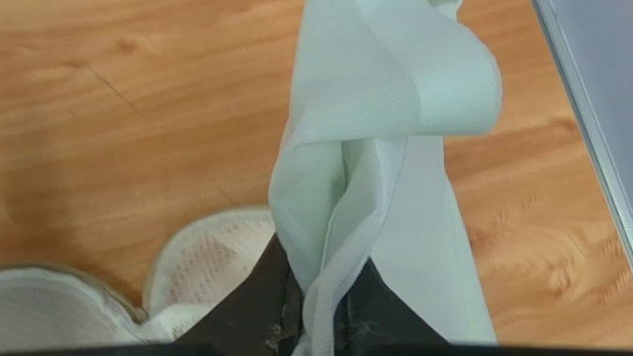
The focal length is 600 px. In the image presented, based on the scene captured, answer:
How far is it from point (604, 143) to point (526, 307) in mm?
129

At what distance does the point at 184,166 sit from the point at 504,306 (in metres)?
0.20

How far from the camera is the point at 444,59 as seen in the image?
94 mm

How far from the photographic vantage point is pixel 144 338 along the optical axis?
30.3cm

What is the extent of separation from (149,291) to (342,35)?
241mm

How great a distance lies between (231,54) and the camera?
353 millimetres

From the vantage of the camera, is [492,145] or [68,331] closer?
[68,331]

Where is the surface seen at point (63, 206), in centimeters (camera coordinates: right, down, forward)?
(-13.3, 1.5, 31.8)

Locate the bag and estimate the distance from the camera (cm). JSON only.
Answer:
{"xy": [0, 312], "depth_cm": 30.1}

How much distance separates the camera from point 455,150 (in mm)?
371

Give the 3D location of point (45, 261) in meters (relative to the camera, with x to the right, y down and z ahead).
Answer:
(-0.140, 0.043, 0.311)

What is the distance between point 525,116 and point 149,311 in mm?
256

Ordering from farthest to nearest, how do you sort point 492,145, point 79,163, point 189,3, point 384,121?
point 492,145, point 189,3, point 79,163, point 384,121

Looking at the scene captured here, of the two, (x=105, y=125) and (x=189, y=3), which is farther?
(x=189, y=3)

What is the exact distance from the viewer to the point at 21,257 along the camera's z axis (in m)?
0.31

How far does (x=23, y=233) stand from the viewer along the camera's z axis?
31.2 cm

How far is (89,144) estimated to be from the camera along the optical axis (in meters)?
0.33

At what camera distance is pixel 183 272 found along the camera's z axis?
303mm
